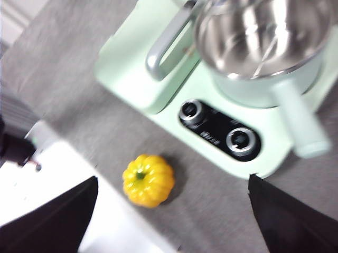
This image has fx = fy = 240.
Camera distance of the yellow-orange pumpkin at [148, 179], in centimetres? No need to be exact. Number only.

36

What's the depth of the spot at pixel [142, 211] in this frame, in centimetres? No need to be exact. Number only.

40

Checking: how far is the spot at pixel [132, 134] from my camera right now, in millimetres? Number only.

461

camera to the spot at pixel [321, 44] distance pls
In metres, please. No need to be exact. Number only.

0.24

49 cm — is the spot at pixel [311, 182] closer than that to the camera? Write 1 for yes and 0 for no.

1

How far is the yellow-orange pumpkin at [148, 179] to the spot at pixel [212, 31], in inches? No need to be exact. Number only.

9

